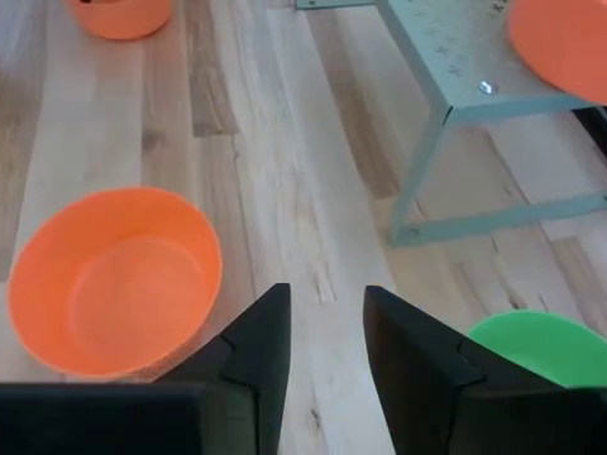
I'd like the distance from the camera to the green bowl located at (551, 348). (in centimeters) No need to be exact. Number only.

23

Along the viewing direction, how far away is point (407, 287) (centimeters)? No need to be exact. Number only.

28

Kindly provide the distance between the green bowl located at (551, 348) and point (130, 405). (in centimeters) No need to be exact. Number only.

26

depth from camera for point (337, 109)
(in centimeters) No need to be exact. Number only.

37

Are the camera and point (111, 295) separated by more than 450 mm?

No

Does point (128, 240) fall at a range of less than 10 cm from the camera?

No

